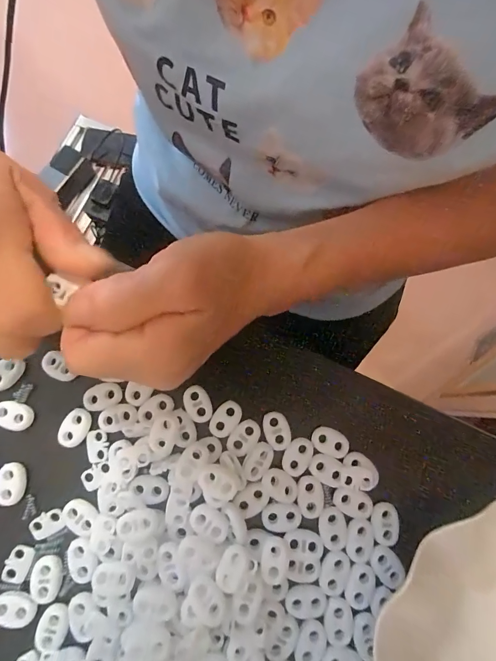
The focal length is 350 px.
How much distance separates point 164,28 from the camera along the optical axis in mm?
180

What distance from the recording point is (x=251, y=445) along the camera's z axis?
0.667 feet

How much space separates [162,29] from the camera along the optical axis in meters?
0.181

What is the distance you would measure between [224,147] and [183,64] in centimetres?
5.3

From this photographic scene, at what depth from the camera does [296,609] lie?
0.189 meters

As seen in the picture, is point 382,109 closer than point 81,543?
Yes

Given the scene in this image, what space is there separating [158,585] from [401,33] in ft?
0.923

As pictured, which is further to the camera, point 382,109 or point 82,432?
point 82,432

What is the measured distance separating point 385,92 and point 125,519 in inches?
9.85

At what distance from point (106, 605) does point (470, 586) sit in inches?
7.66

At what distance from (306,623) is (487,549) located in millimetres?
104

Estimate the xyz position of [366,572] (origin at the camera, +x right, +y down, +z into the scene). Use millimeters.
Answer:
(66, 134, 193)

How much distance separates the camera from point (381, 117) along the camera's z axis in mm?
166

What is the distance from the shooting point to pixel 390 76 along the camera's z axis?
152 mm

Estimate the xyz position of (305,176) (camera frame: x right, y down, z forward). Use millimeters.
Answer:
(37, -98, 222)

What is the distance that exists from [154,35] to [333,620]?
32.8 cm

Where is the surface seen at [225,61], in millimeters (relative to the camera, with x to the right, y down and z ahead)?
(-12, -140, 181)

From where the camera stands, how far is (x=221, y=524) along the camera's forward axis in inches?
7.50

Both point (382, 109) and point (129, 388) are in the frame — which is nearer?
point (382, 109)

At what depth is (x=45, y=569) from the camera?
191mm

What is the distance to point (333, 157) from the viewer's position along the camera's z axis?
0.199m
